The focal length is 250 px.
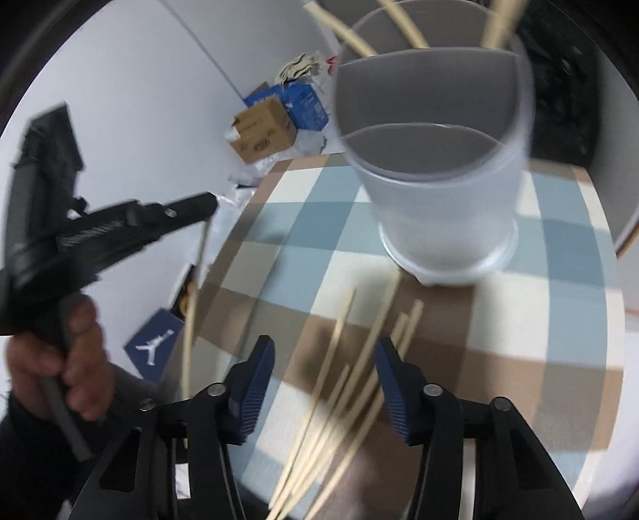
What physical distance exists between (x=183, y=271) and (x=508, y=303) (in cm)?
110.0

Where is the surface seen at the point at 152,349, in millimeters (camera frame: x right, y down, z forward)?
(-613, 253, 681)

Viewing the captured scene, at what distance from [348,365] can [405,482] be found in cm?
9.8

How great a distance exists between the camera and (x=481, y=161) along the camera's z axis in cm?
7.6

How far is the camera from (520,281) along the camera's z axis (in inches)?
5.64

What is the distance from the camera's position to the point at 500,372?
0.12 m

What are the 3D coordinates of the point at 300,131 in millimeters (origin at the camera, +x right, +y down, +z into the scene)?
(-128, -726, 1070)

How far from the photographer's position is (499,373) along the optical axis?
123mm

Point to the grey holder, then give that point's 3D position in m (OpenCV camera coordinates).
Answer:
(439,200), at (0.051, -0.035, 0.099)

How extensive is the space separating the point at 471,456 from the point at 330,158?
353 mm

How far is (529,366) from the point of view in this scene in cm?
11.5

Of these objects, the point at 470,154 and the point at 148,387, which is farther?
the point at 148,387

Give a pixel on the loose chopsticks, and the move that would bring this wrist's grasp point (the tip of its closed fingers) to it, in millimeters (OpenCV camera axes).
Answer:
(352,384), offset (17, 39, 33)

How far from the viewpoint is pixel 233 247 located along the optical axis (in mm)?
296

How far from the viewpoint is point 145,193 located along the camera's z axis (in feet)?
2.39

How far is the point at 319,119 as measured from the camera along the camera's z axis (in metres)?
1.16

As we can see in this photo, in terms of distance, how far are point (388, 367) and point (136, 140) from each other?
3.585 ft

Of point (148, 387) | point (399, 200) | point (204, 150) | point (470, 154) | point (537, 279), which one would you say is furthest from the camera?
point (204, 150)

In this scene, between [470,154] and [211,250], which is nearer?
[470,154]
